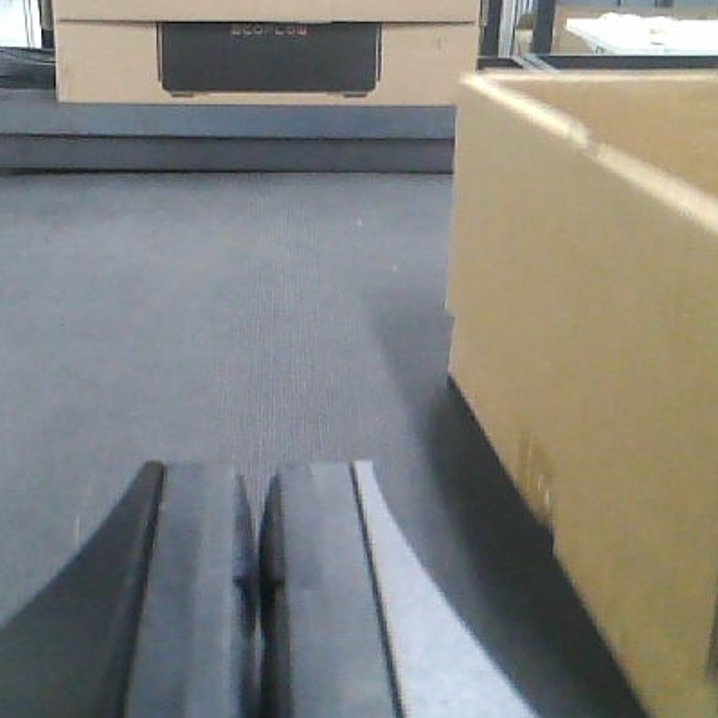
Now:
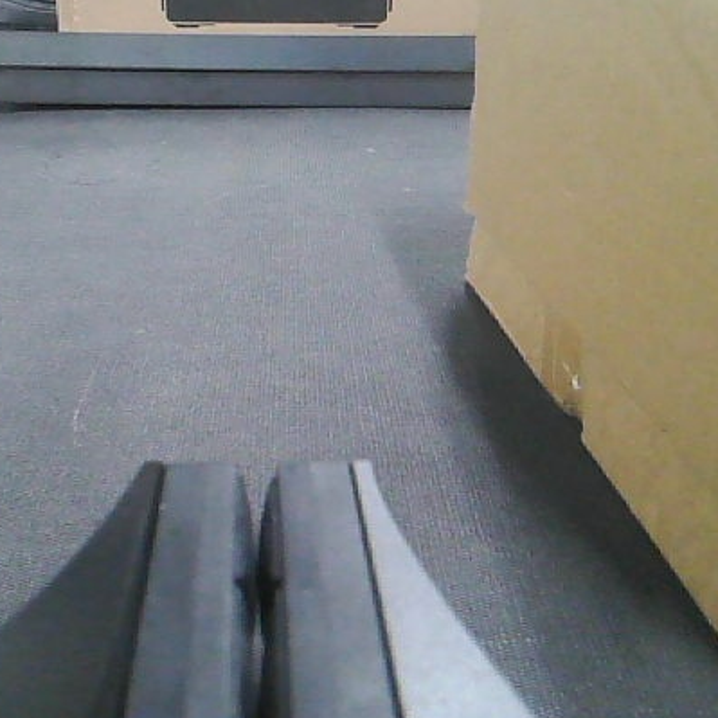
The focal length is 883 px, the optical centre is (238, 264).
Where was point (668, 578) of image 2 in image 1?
[628, 702]
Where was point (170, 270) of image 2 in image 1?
[166, 360]
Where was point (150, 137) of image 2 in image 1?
[146, 206]
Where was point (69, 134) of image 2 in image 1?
[67, 202]
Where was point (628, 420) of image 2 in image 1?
[594, 546]
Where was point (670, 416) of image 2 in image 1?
[628, 554]
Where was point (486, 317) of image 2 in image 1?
[467, 414]
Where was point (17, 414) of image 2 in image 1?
[22, 524]
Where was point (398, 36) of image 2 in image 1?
[386, 106]
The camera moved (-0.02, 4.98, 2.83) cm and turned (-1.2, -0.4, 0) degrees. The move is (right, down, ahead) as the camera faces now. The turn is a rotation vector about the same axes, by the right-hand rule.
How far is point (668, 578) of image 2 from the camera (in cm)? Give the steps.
In image 1: (628, 702)
Lens distortion: small
With the camera's turn undone = (628, 702) rotated by (1.2, 0.4, 0) degrees = (631, 680)
Parallax in y = 680 - 578 = 102 px
Pixels from centre = 680 - 264 = 416 px
Depth = (focal length × move down - pixels from centre × move ahead) / parallax = (883 × 4.98 - 416 × 2.83) / 102 = (4397.34 - 1177.28) / 102 = 3220.06 / 102 = 31.6 cm
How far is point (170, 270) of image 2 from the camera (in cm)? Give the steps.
In image 1: (166, 360)
Lens distortion: small
With the camera's turn undone = (166, 360) rotated by (1.2, 0.4, 0) degrees = (172, 341)
Parallax in y = 341 - 270 = 71 px
Pixels from centre = 341 - 264 = 77 px
Depth = (focal length × move down - pixels from centre × move ahead) / parallax = (883 × 4.98 - 77 × 2.83) / 71 = (4397.34 - 217.91) / 71 = 4179.43 / 71 = 58.9 cm
